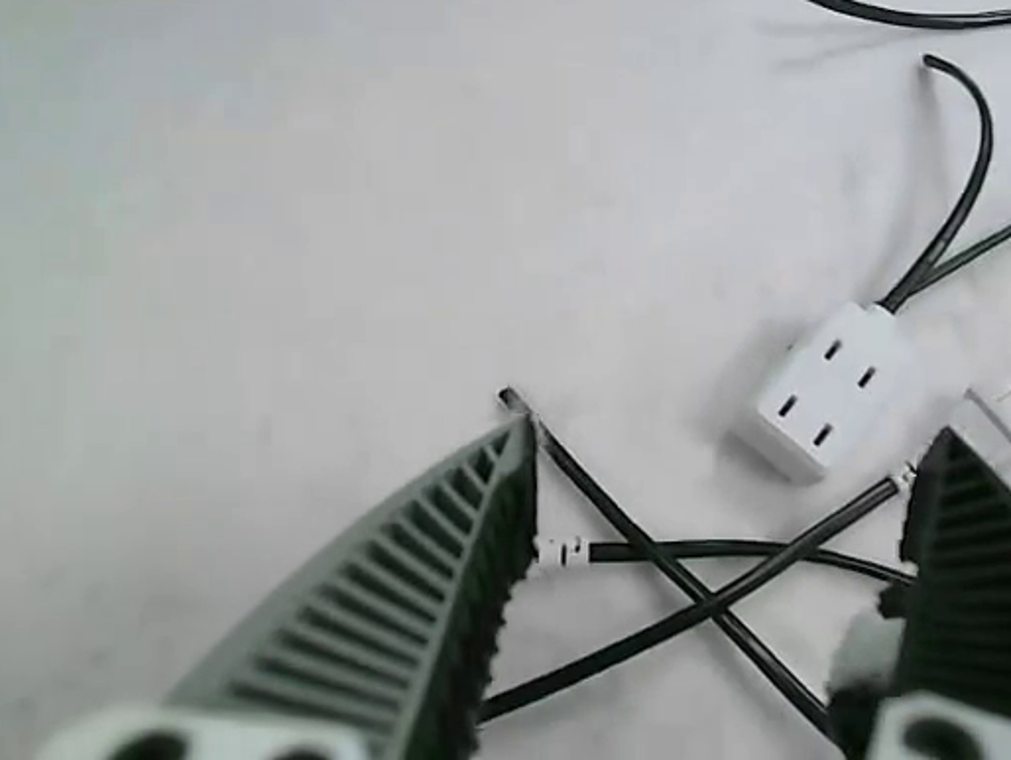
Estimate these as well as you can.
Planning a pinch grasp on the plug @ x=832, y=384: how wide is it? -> Close to 3.1 cm.
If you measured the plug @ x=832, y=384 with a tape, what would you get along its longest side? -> I'd say 5.9 cm.
